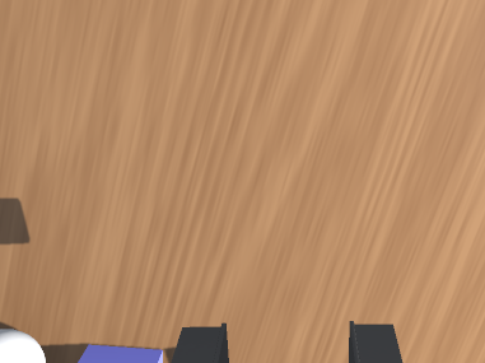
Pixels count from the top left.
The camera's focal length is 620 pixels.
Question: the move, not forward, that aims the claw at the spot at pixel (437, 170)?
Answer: right 2.2 inches / up 0.6 inches

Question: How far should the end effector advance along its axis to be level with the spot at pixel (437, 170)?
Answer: ~3.8 inches

